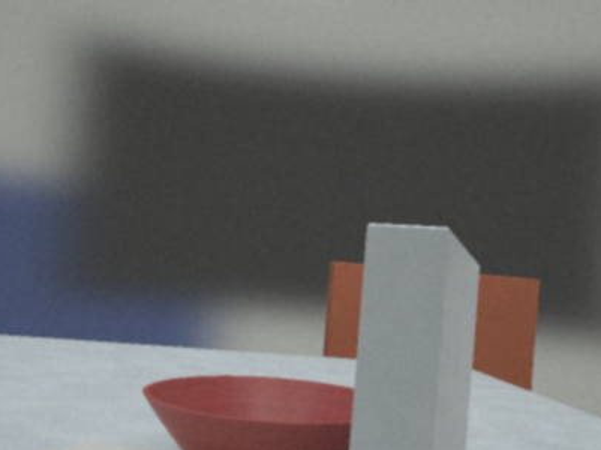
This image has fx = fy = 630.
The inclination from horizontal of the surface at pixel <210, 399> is 53 deg.
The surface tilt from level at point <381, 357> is 90 deg.
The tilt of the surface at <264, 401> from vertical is 38 deg.
